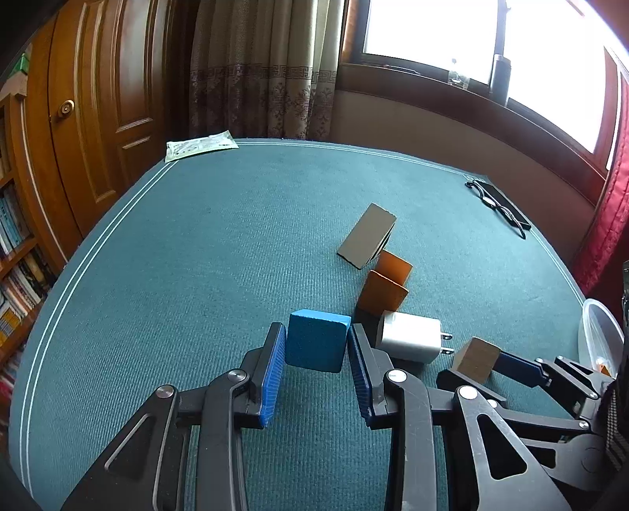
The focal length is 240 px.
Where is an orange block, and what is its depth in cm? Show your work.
Location: (381, 295)
Edge pixels: (363, 287), (398, 307)
Size in pixels = √((398 − 363)² + (307 − 287)²) = 40 px
Real size ≈ 2.8 cm
Depth = focal length × real size ÷ size in pixels = 240 × 2.8 ÷ 40 = 16.8 cm
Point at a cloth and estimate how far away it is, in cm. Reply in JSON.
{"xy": [265, 61], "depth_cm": 62.4}
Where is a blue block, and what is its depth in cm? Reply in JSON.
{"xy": [317, 336], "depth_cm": 11.4}
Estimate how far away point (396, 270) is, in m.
0.19
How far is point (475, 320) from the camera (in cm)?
18.0
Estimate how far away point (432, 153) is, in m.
0.66
